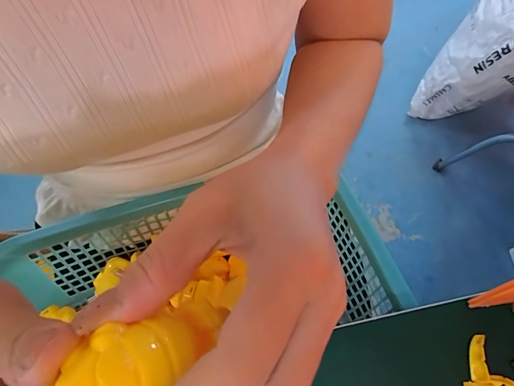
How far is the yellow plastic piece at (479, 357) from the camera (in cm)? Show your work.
Opposite edges: (475, 334), (480, 382)
Actual span ≈ 3.2 cm
Span in the image = √((480 − 475)² + (382 − 334)²) = 48 px
Focal length ≈ 340 px
Distance from the camera = focal length × actual span ÷ span in the image = 340 × 3.2 ÷ 48 = 22.7 cm
